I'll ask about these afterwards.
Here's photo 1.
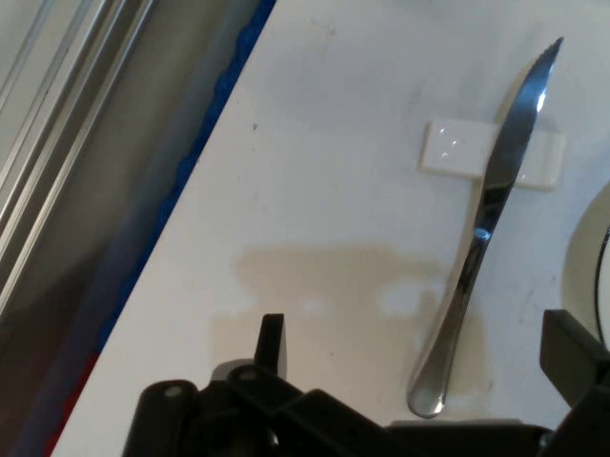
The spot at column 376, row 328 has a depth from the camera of 14.0 inches.
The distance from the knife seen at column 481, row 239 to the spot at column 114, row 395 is 10.5 inches.
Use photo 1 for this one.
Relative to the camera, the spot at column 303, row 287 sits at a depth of 14.6 inches.
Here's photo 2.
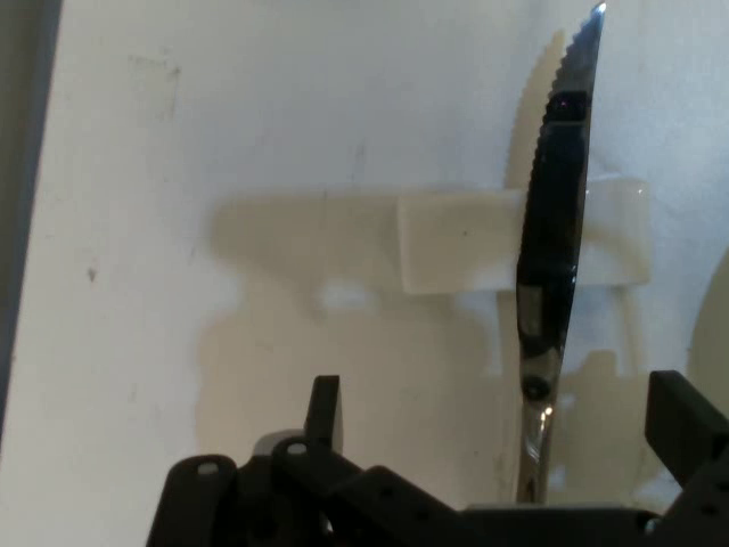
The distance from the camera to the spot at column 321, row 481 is 4.5 inches.
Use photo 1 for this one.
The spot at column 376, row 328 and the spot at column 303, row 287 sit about 2.1 inches from each other.
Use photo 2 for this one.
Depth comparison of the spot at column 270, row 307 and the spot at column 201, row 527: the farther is the spot at column 270, row 307.
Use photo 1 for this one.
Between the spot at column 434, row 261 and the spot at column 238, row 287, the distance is 5.0 inches.
